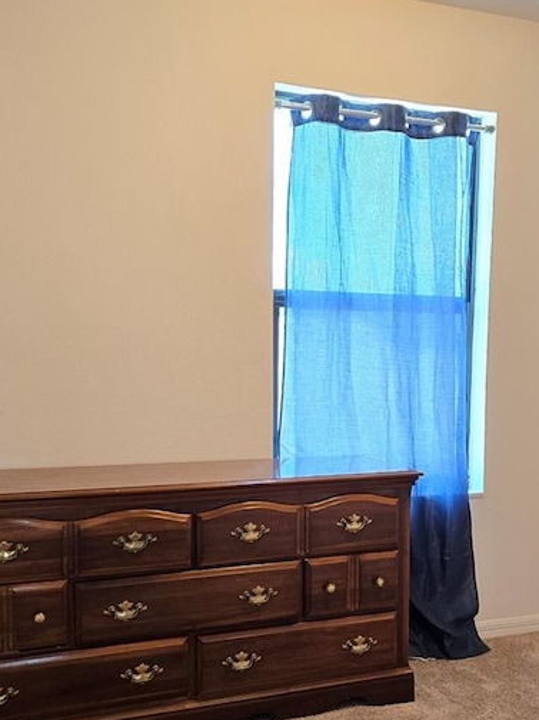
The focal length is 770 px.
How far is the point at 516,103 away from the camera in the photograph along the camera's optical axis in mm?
3018

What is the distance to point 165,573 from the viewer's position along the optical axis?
7.23 feet

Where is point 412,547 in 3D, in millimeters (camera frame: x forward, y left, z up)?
(2825, -541, -709)

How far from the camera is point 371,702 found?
2377 mm

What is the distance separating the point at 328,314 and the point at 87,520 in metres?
1.14

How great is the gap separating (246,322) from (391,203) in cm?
69

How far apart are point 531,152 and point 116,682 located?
244 cm

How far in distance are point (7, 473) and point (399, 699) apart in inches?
56.5

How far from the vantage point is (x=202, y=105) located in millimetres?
2692

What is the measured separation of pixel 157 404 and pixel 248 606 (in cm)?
76

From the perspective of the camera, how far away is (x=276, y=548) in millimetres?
2301

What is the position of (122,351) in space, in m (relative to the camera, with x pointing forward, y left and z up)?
(2.61, 0.48, 0.02)

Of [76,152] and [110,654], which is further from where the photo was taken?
[76,152]

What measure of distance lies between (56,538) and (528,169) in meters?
2.23

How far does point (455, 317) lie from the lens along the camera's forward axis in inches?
114

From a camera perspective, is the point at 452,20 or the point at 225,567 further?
the point at 452,20

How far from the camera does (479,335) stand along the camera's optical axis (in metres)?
3.02

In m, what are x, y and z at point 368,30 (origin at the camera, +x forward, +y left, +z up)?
(2.86, -0.36, 1.17)

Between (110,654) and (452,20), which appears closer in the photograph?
(110,654)

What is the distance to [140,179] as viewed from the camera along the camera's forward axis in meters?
2.63

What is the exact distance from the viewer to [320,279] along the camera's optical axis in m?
2.77
